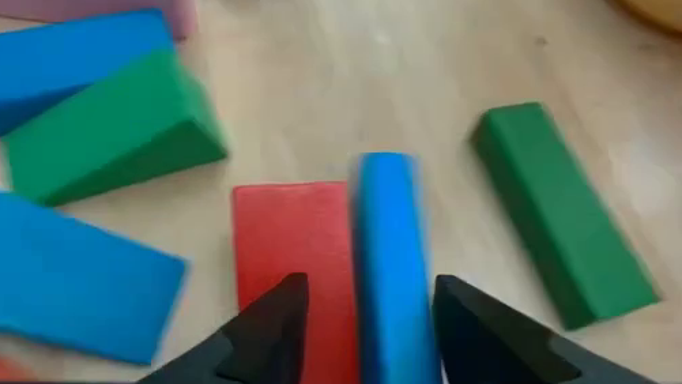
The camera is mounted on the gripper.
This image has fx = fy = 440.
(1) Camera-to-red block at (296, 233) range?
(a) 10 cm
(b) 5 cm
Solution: (a)
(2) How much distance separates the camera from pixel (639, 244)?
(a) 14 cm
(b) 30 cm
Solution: (a)
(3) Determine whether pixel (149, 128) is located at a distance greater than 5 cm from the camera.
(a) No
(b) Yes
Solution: (b)
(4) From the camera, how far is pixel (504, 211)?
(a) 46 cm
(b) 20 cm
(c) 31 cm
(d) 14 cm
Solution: (d)
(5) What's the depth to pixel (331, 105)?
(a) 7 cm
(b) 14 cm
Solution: (b)
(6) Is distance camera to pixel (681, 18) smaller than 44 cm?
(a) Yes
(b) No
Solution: (a)
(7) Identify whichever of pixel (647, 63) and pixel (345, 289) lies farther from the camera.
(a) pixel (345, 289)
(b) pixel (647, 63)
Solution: (b)
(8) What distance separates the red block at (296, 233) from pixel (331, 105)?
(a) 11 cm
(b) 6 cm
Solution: (b)
